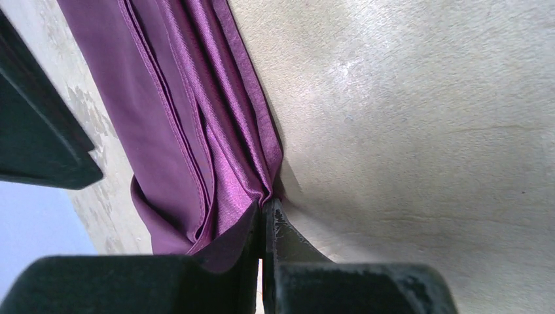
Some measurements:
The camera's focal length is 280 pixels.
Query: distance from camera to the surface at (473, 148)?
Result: 0.092 m
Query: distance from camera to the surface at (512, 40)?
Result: 0.078 m
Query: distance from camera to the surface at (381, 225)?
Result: 0.122 m
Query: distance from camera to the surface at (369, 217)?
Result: 0.125 m
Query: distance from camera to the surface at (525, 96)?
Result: 0.080 m
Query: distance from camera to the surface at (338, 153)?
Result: 0.124 m
